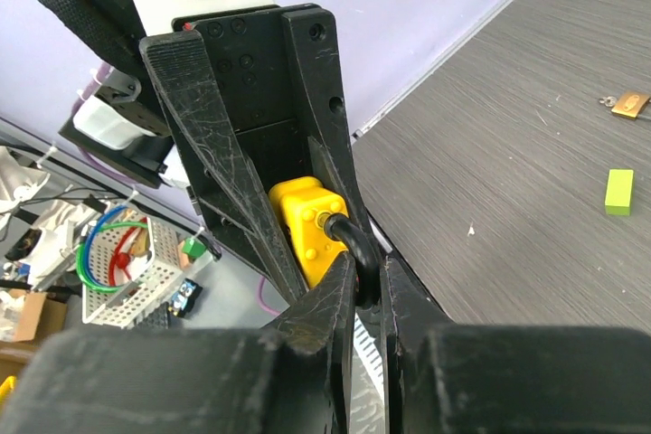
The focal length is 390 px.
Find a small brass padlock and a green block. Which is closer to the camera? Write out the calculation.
Small brass padlock: at (628, 106), depth: about 51.1 cm
Green block: at (620, 175), depth: about 46.2 cm
Depths: 46.2 < 51.1
Answer: green block
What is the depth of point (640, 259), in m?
0.433
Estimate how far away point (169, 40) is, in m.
0.146
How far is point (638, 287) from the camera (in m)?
0.422
